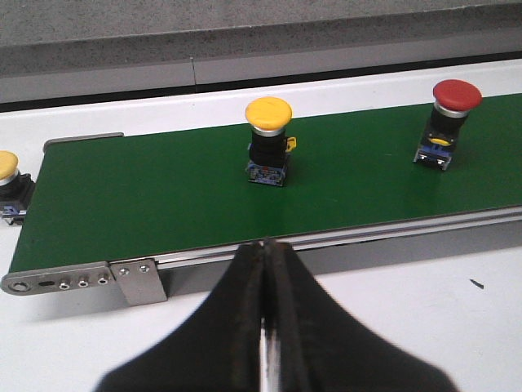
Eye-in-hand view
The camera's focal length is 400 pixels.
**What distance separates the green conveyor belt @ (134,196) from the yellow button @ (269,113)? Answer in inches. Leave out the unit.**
5.6

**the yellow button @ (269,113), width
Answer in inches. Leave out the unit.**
1.4

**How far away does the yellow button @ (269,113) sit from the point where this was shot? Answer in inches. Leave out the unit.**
12.4

